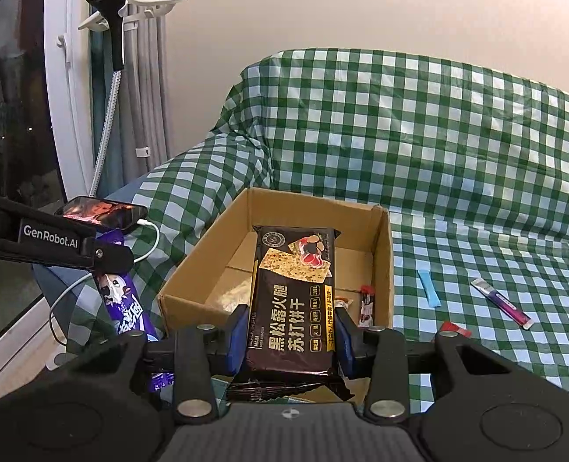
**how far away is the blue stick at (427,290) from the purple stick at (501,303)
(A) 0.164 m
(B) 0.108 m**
(A)

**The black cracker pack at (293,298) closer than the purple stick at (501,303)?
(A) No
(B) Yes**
(B)

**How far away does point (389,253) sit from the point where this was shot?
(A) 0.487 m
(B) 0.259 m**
(A)

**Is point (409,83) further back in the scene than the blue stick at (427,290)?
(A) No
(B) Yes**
(B)

